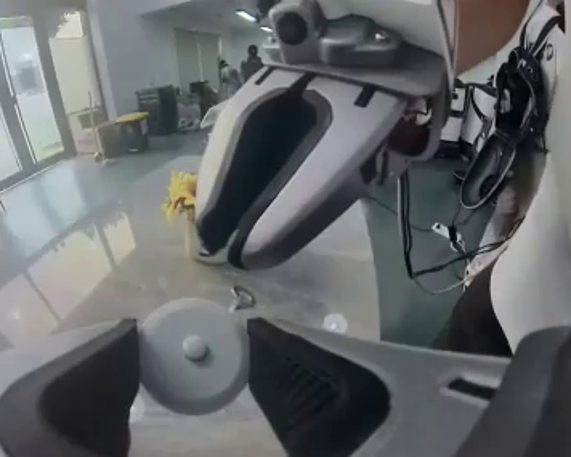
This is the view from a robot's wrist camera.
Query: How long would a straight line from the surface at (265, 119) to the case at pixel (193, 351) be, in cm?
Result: 12.0 centimetres
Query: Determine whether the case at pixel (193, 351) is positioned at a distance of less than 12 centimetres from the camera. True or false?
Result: true
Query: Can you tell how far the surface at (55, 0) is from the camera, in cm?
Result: 153.9 centimetres
